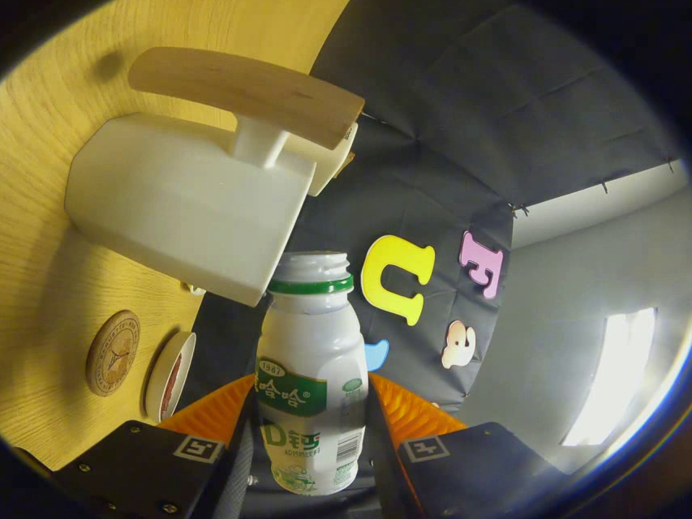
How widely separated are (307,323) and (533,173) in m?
2.055

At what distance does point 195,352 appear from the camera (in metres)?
0.701

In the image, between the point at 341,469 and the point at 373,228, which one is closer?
the point at 341,469

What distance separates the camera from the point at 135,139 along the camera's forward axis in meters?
0.082

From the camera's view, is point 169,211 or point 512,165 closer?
point 169,211

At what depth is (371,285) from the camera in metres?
1.002

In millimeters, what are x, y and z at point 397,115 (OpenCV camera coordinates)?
(287, -847, 1165)

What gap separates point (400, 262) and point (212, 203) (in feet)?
3.416

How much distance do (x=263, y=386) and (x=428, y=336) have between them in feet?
3.618

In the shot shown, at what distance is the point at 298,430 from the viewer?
3.73 inches

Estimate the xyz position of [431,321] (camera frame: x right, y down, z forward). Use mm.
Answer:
(381, 307, 1105)

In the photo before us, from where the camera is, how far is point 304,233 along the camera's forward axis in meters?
0.930

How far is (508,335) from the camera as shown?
8.211 feet

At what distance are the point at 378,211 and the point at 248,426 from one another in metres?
1.077

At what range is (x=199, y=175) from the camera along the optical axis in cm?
9.2

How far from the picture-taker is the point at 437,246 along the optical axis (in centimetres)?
123.0

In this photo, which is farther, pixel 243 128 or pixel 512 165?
pixel 512 165
